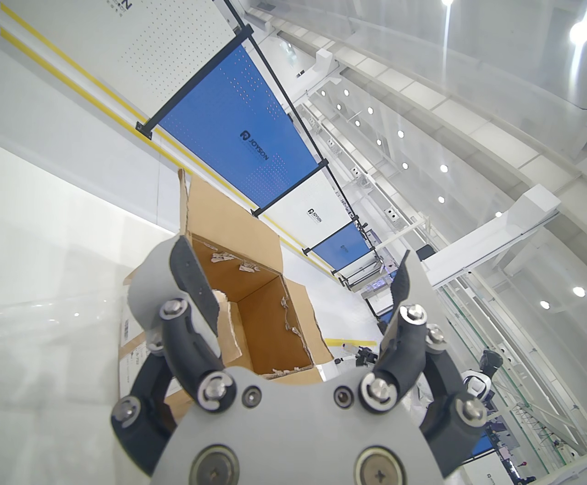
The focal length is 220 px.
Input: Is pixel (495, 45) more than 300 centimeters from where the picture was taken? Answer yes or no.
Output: Yes
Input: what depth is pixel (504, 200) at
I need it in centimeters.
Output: Pixel (504, 200) sits about 675.2 centimeters away.
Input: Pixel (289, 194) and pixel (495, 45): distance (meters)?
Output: I'd say 7.876 meters.
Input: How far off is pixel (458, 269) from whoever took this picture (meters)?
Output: Around 6.038 meters.
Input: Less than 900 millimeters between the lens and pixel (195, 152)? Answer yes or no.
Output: No
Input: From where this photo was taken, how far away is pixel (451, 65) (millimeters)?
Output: That's 6685 millimeters.
